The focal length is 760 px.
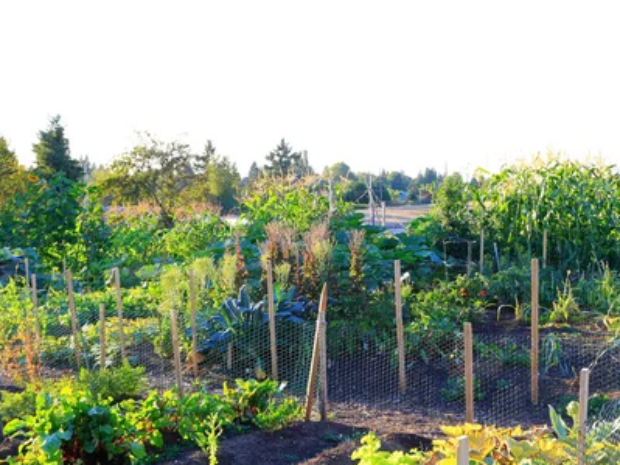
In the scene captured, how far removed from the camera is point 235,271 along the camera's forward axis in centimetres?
823

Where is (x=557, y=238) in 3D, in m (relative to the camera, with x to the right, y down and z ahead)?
(3.46, 0.09, 10.61)

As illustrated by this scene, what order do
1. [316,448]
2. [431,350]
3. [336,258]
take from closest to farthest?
[316,448] < [431,350] < [336,258]

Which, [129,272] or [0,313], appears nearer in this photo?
[0,313]

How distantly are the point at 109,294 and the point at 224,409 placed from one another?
15.4ft

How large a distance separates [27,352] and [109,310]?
265 cm

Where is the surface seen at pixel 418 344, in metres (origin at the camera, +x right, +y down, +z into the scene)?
(1.05, 1.08, 7.31)

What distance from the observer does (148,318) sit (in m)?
8.29

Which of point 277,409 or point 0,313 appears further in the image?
point 0,313

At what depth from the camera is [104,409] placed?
4.40 metres

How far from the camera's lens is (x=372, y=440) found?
3288 millimetres

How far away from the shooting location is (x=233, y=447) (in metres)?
4.66

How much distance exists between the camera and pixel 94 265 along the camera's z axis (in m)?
11.9

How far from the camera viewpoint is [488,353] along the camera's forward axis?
7.04 metres

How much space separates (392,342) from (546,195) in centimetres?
464

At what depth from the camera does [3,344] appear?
7010 millimetres

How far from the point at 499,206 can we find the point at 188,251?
180 inches

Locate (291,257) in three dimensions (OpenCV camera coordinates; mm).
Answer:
(-205, 277, 8484)

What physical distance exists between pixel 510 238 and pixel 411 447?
262 inches

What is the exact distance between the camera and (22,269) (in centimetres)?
1159

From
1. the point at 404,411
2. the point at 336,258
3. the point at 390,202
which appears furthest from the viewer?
the point at 390,202

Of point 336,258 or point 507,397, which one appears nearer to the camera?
point 507,397

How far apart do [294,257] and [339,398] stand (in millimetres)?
2396
